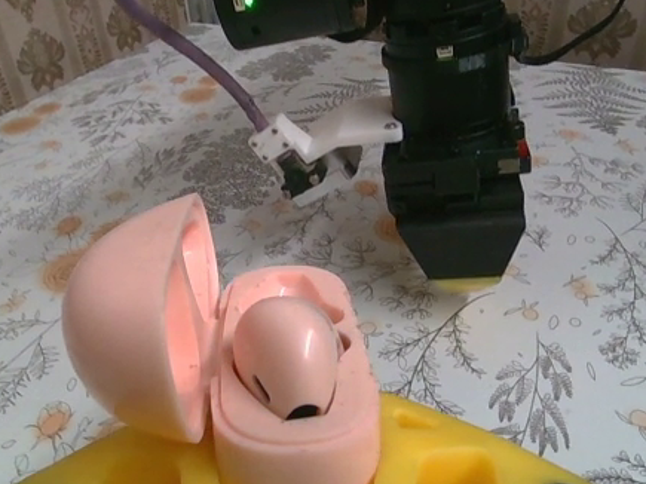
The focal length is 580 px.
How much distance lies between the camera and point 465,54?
0.252 meters

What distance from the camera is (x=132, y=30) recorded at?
0.758 meters

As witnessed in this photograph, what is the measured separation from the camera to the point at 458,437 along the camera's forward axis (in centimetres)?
7.5

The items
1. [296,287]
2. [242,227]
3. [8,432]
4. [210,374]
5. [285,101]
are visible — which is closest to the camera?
[210,374]

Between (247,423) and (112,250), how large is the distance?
0.026m

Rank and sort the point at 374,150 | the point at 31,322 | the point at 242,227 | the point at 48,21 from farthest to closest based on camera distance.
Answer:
the point at 48,21 > the point at 374,150 > the point at 242,227 > the point at 31,322

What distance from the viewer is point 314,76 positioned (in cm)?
61.7

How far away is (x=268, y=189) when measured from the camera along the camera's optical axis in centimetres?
44.0

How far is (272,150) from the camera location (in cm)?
29.1

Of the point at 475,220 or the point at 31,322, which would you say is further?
the point at 31,322

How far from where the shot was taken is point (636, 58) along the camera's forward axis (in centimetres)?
64.0

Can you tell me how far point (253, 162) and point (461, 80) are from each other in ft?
0.810

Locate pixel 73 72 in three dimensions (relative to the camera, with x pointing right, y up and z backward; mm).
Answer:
(-311, 212, -691)

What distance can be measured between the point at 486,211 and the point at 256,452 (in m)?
0.238

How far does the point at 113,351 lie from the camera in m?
0.060

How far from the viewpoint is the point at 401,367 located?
0.300 m

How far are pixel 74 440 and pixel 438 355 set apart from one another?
0.184 m

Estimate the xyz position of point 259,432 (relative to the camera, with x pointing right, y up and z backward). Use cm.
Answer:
(-0.7, -2.0, -6.2)

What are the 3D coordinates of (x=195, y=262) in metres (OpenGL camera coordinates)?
(-0.020, -0.003, -0.089)

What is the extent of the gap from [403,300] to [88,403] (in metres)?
0.178

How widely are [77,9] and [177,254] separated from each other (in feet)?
2.365

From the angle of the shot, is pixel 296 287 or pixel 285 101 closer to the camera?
pixel 296 287

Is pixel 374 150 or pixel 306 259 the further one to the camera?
pixel 374 150
